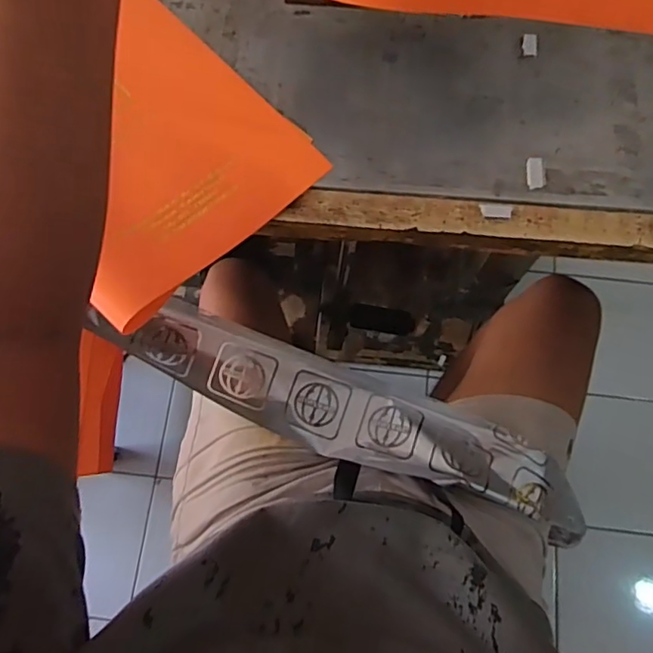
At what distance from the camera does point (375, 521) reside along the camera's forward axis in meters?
0.526

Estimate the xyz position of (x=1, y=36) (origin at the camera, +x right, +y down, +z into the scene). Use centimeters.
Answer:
(-13.7, -12.2, 24.3)

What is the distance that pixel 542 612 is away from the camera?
600mm

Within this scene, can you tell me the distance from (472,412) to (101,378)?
0.579m

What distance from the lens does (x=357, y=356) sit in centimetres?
140.5

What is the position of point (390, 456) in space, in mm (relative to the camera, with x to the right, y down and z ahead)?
(71, 145, 640)

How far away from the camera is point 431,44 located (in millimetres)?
573

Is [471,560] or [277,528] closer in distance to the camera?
[471,560]

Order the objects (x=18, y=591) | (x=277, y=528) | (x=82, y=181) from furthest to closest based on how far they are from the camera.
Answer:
(x=277, y=528) > (x=82, y=181) > (x=18, y=591)

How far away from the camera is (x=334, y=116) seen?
1.804ft

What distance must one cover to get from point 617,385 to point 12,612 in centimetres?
158.8

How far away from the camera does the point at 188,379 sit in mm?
636

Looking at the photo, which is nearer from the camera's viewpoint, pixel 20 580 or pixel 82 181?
pixel 20 580

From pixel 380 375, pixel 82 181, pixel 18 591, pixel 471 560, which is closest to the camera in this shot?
pixel 18 591

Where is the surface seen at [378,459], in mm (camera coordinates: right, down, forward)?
(58, 149, 644)

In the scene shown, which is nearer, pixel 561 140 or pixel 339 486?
pixel 561 140

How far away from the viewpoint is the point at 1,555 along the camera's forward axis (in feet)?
0.824

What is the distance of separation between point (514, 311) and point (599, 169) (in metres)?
0.276

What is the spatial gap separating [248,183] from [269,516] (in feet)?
0.991

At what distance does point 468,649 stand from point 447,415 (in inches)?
12.65

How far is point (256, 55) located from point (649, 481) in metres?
1.416

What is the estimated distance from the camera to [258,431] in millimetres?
668

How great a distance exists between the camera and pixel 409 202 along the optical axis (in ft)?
1.714
